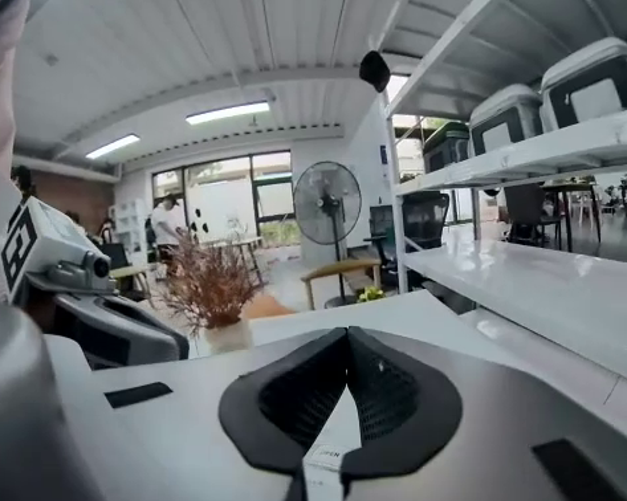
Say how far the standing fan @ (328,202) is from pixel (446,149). 4.3 feet
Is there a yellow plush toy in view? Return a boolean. False
